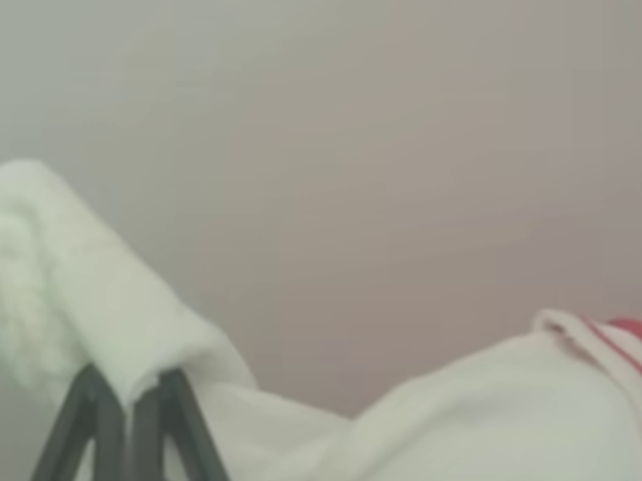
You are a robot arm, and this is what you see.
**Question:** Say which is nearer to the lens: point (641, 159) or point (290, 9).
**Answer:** Point (290, 9), it seems.

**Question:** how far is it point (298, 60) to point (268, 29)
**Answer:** My estimate is 17 mm.

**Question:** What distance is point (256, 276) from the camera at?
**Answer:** I'd estimate 367 mm.

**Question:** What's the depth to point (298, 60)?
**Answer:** The depth is 324 mm.

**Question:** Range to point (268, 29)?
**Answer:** I'd say 316 mm.

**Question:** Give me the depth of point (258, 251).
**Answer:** I'd say 363 mm.

